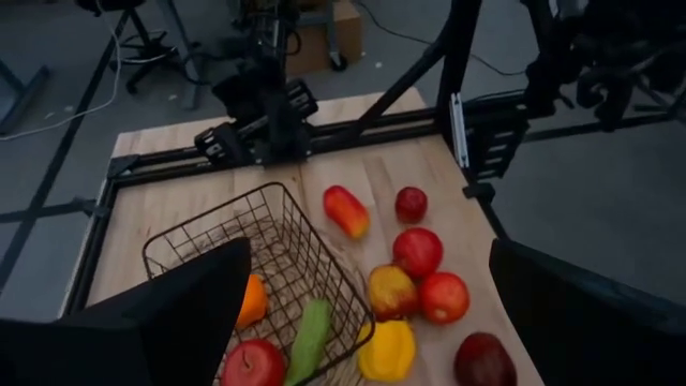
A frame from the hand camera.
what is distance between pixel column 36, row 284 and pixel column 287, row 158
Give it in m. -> 1.570 meters
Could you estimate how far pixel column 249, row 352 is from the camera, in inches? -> 17.5 inches
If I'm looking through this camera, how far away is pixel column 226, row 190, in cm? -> 71.9 centimeters
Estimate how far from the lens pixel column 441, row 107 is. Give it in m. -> 0.759 meters
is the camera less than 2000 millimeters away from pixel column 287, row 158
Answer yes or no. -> Yes
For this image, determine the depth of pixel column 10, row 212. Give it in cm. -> 181.2 centimeters
